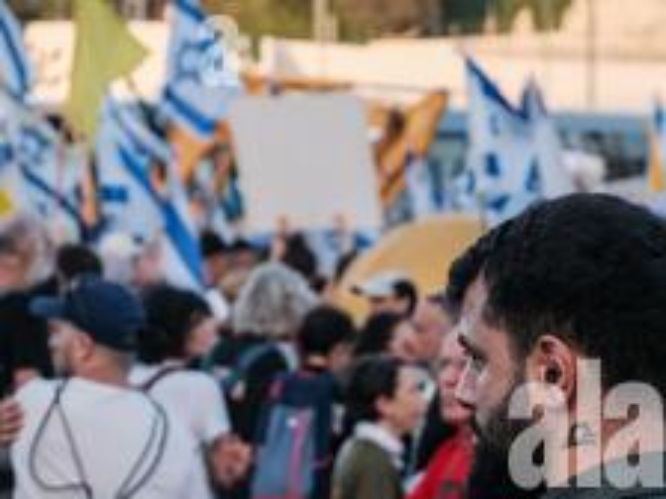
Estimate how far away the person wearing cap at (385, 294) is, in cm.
1230.9
